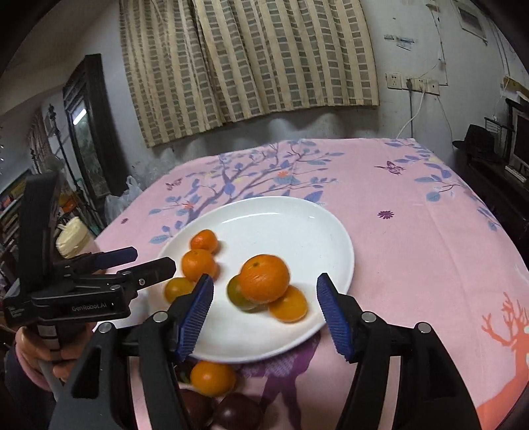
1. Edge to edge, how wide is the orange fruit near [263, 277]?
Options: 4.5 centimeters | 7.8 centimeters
4.5 centimeters
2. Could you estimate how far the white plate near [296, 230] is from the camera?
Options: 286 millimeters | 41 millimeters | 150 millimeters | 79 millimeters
286 millimeters
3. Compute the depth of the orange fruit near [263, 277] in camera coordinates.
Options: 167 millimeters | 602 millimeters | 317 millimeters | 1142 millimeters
167 millimeters
